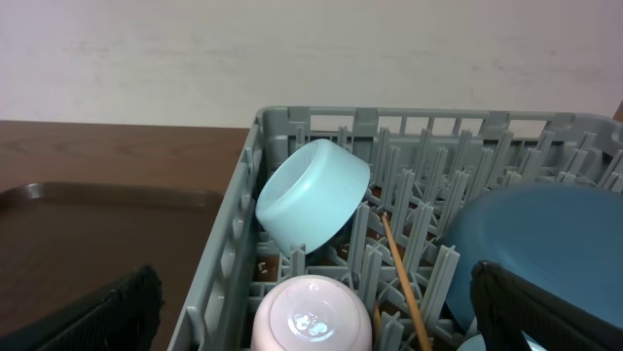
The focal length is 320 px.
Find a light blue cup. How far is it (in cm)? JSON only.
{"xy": [314, 188], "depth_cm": 25.1}
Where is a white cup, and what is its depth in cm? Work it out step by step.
Position in the image: (312, 317)
Edge pixels: (256, 312), (366, 312)
Apparent size = 366 - 256 = 110 px
True size ≈ 5.4 cm
Depth = focal length * true size / apparent size = 320 * 5.4 / 110 = 15.7 cm
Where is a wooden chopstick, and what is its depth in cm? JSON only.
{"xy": [414, 311], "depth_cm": 25.1}
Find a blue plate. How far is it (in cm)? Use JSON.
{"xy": [543, 229], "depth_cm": 22.6}
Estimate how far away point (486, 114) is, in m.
0.445
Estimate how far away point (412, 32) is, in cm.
52.8
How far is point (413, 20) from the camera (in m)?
0.519
